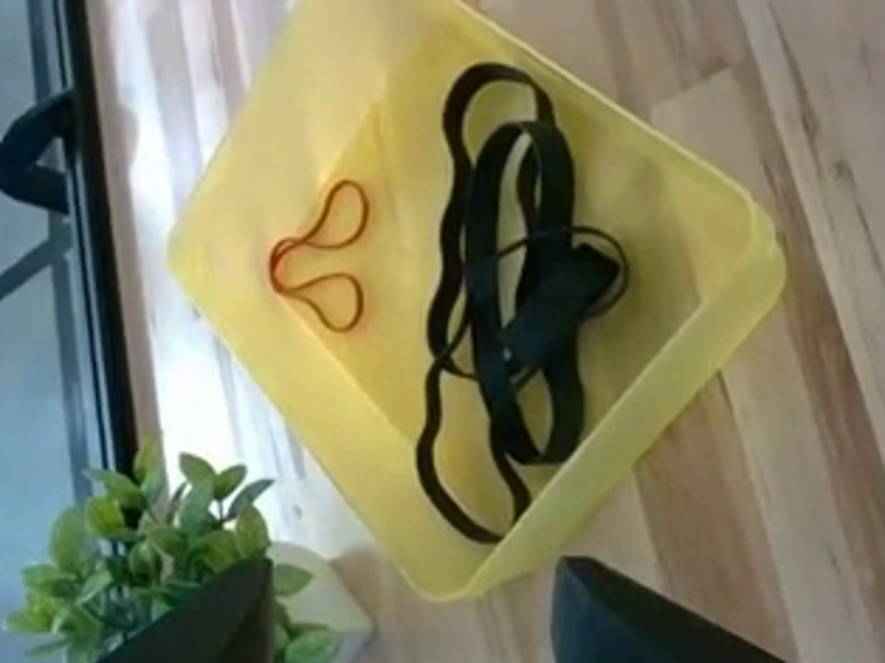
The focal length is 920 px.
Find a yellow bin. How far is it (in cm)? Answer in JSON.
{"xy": [283, 117], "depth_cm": 46.4}
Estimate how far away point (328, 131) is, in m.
0.48
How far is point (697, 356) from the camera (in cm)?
32.7
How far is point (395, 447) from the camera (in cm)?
45.4
